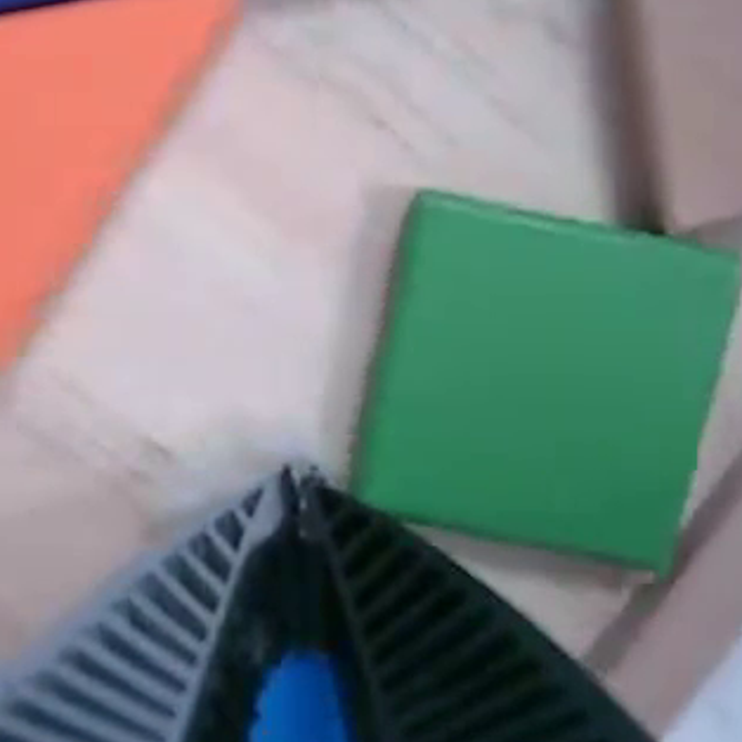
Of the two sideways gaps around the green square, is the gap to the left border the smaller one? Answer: no
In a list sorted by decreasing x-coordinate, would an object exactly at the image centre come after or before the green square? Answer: after
